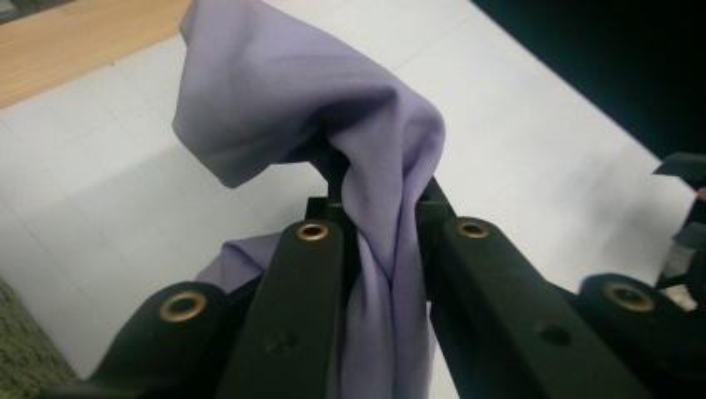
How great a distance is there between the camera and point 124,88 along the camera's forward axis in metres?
0.301

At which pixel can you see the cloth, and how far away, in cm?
[333, 108], 9.6 cm

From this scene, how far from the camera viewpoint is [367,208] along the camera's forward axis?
3.52 inches

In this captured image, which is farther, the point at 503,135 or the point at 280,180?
the point at 503,135

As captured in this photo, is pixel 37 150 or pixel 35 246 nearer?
pixel 35 246

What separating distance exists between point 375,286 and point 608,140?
0.466 meters

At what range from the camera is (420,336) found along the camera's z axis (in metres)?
0.085

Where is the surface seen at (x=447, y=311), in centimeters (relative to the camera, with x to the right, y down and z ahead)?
(2.1, 2.4, 7.7)

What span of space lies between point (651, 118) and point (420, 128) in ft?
1.753

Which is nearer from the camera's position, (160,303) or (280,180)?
(160,303)

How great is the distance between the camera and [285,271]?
66 mm

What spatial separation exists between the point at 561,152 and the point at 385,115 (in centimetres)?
38.3

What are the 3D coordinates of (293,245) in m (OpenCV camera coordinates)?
(-0.012, 0.009, 0.074)

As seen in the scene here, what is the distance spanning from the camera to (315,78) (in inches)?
3.65

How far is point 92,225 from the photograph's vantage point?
25.3 cm

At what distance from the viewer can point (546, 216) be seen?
1.174 feet

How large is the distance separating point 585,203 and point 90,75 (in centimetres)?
48.5

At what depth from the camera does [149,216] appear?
0.867 ft
